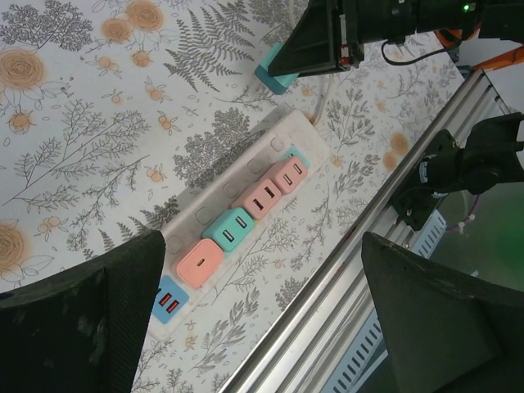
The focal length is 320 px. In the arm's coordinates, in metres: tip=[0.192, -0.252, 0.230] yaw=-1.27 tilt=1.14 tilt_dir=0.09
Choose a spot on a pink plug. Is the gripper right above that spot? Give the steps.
Pink plug: at (201, 262)
Spot straight below the gripper: (193, 252)
Offset right in the image: about 0.008 m
Offset up in the image: about -0.008 m
Image right, in the arm's axes = (cos(yaw), sin(yaw)) = (cos(-1.27), sin(-1.27)) = (0.296, -0.955)
Image up, in the arm's axes = (-sin(yaw), cos(yaw)) = (0.955, 0.296)
Move = offset right * image right + offset up * image up = 0.008 * (0.296, -0.955) + (-0.008) * (0.955, 0.296) = (-0.005, -0.010) m
Target = tip + move = (0.192, -0.252) + (-0.005, -0.010) = (0.187, -0.262) m
Distance to move = sqrt((-0.005)^2 + (-0.010)^2) = 0.011 m
Lined up (within 0.02 m)? 0.011 < 0.02, so yes
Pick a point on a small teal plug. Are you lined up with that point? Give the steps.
Small teal plug: at (277, 83)
Spot straight below the gripper: (193, 252)
Offset right in the image: about 0.099 m
Offset up in the image: about 0.209 m
Image right, in the arm's axes = (cos(yaw), sin(yaw)) = (cos(-1.27), sin(-1.27)) = (0.296, -0.955)
Image up, in the arm's axes = (-sin(yaw), cos(yaw)) = (0.955, 0.296)
Move = offset right * image right + offset up * image up = 0.099 * (0.296, -0.955) + 0.209 * (0.955, 0.296) = (0.229, -0.033) m
Target = tip + move = (0.192, -0.252) + (0.229, -0.033) = (0.421, -0.285) m
Distance to move = sqrt(0.229^2 + (-0.033)^2) = 0.231 m
Lined up (within 0.02 m)? 0.231 >= 0.02, so no
